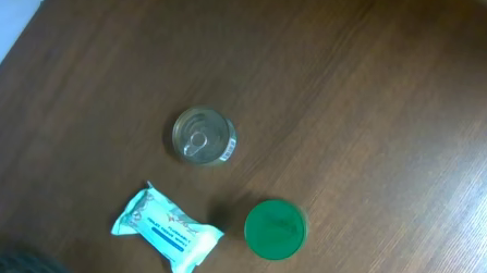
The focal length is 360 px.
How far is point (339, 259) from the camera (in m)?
0.452
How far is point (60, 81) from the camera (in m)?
0.505
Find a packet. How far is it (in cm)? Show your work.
Position in the image: (183, 238)
Opposite edges: (128, 203), (203, 259)
Size in the image = √((203 − 128)² + (259 − 203)²) = 94 px
True size ≈ 12.5 cm
Depth = focal length × true size ÷ size in the image = 360 × 12.5 ÷ 94 = 47.9 cm
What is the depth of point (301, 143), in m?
0.467
